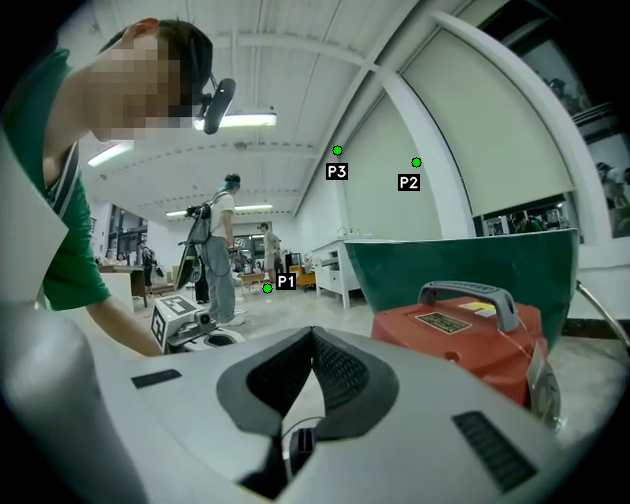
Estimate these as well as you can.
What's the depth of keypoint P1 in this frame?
around 11.3 ft
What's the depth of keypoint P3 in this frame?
around 7.9 ft
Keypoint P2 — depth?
around 3.8 ft
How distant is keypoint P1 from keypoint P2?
around 11.7 ft
